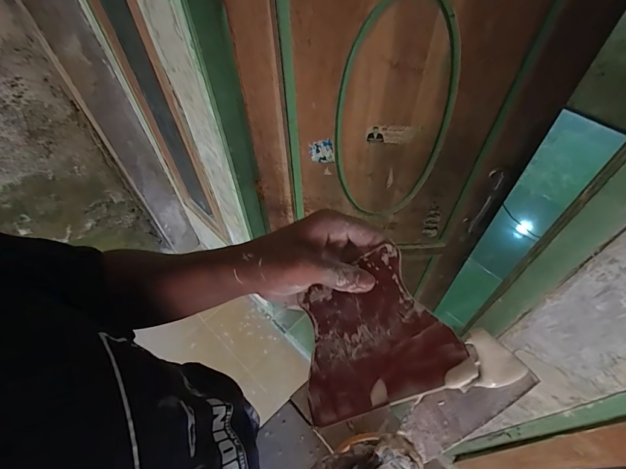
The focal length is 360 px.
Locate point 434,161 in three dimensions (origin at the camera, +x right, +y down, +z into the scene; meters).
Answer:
(0.346, -0.207, 1.035)

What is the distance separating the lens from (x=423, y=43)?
2.513 ft

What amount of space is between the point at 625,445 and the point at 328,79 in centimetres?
89.4

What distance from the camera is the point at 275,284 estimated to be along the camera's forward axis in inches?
10.49

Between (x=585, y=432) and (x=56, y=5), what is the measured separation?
159.1cm

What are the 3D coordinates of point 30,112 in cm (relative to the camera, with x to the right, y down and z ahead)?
(-94.1, -40.7, 120.9)

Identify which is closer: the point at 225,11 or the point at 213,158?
the point at 225,11

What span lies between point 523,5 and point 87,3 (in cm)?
109.7

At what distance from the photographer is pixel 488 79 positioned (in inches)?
32.28

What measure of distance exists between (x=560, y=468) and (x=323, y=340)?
758 mm

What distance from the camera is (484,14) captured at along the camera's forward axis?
28.29 inches

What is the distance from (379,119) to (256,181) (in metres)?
0.43

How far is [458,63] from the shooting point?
80.6 centimetres

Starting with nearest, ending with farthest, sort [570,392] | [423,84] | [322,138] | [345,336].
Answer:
[345,336]
[570,392]
[423,84]
[322,138]

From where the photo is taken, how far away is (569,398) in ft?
1.93

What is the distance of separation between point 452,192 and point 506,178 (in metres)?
0.15

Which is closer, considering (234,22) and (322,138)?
(234,22)

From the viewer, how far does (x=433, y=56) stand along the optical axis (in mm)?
792

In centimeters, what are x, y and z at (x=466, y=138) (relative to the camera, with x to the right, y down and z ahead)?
(39.7, -24.7, 94.0)

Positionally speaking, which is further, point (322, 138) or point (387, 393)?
point (322, 138)

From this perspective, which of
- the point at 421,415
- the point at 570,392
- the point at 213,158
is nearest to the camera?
the point at 421,415

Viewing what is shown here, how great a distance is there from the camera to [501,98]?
0.84m

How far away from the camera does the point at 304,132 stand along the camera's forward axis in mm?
1003
